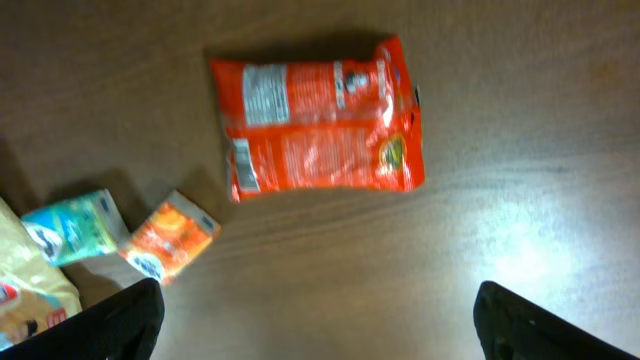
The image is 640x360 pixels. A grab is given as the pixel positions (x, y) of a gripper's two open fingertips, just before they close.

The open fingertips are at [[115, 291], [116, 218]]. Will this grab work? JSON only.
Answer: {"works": false, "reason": "finger_hits_object"}

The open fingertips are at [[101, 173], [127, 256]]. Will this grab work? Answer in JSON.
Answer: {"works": true}

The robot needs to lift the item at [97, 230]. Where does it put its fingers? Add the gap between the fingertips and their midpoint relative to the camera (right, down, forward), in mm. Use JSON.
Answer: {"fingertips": [[99, 176], [112, 258]], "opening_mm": 84, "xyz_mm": [-195, 38, 297]}

